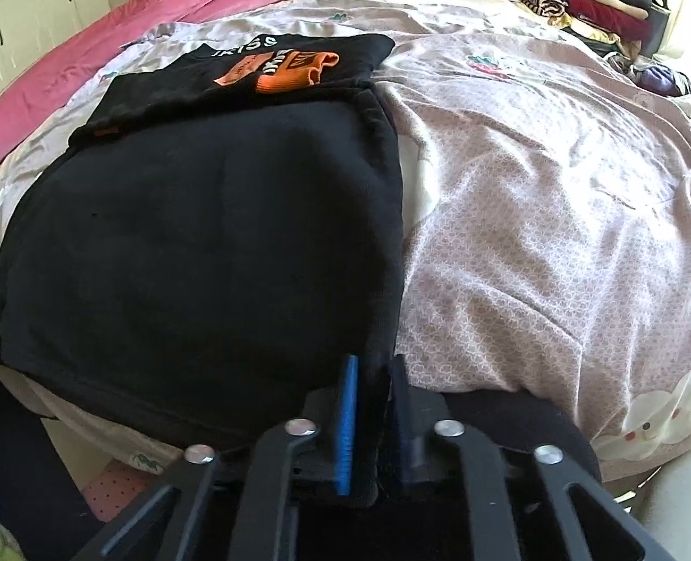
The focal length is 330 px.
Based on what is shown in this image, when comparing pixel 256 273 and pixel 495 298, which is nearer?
pixel 495 298

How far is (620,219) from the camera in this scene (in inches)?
6.05

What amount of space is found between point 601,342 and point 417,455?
0.124m

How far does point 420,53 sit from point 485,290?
31.9 centimetres

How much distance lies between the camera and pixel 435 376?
131 mm

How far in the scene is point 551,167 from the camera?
0.549 ft

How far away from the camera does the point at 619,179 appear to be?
18.4cm

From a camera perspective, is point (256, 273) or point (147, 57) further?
point (147, 57)

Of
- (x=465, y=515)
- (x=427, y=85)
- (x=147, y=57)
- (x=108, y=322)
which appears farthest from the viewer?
(x=147, y=57)

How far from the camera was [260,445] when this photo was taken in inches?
2.74

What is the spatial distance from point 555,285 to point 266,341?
13.8 cm

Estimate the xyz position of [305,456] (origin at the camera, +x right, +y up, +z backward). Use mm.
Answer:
(-10, -42, -71)

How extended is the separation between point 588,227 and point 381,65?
10.43 inches

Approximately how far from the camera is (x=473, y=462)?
0.060 meters

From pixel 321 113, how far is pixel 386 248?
0.439 ft

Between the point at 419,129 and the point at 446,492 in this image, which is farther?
the point at 419,129

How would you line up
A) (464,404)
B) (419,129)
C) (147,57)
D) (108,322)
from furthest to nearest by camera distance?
(147,57) → (419,129) → (108,322) → (464,404)

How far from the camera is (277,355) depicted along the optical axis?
0.137m

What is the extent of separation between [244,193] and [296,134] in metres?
0.056

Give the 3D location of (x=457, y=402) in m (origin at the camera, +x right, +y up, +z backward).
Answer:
(0.046, -0.051, -0.124)

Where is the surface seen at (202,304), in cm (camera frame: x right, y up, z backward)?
(-7.2, -1.2, -15.3)

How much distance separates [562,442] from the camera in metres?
0.101

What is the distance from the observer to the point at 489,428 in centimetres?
11.1
